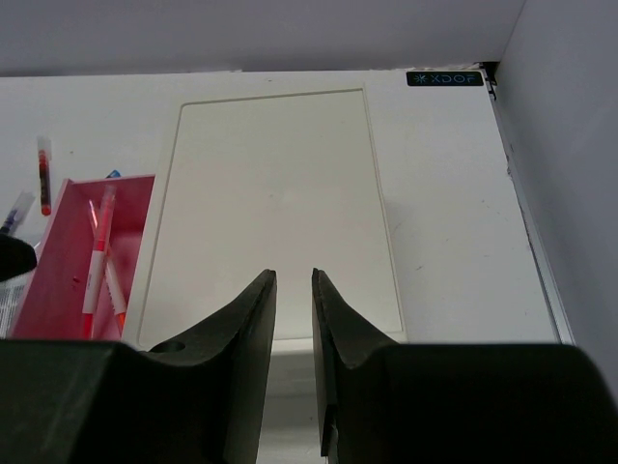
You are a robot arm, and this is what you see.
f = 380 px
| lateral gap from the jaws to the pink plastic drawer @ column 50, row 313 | 7 inches left. |
